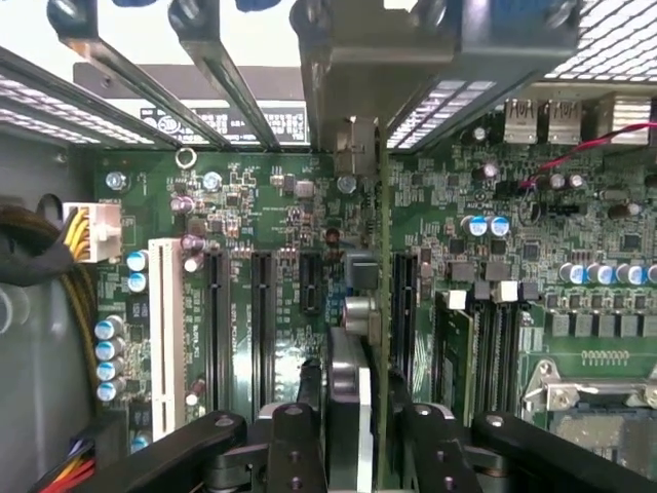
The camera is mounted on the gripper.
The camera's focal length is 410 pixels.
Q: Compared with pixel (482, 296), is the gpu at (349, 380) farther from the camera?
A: No
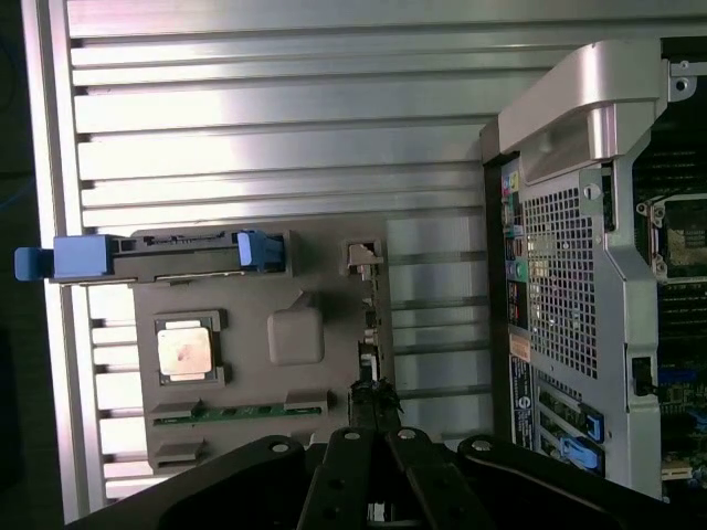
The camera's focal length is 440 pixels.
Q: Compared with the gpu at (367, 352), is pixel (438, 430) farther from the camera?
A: Yes
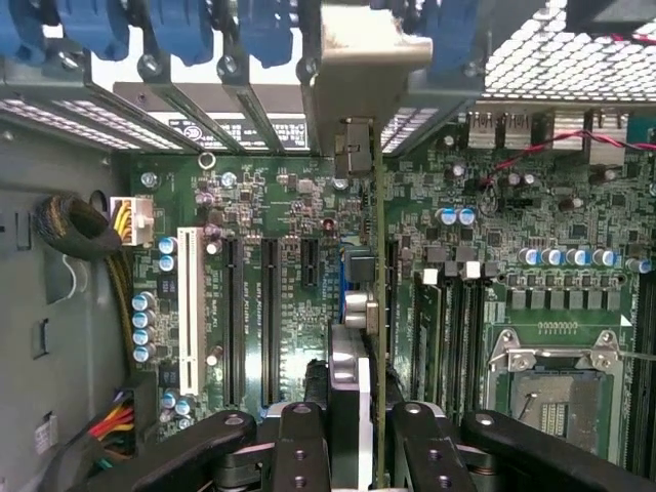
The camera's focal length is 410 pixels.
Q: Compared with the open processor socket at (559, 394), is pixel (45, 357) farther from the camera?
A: No
